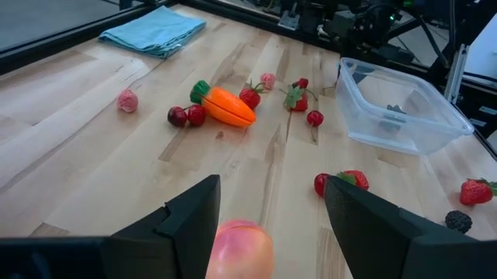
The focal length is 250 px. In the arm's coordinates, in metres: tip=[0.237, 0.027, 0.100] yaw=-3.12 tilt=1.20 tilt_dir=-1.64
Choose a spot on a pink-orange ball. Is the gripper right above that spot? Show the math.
Pink-orange ball: at (238, 248)
Where the gripper would land: (233, 274)
Offset right in the image ≈ 0.002 m
Offset up in the image ≈ 0.017 m
Image right, in the arm's axes = (cos(yaw), sin(yaw)) = (cos(-3.12), sin(-3.12)) = (-1.000, -0.022)
Image up, in the arm's axes = (-sin(yaw), cos(yaw)) = (0.022, -1.000)
Move = offset right · image right + offset up · image up = 0.002 · (-1.000, -0.022) + 0.017 · (0.022, -1.000) = (-0.002, -0.017) m
New position = tip + move = (0.237, 0.027) + (-0.002, -0.017) = (0.235, 0.010) m
Distance to move = √((-0.002)² + (-0.017)²) = 0.017 m
Lined up (within 0.02 m)? 0.017 < 0.02, so yes
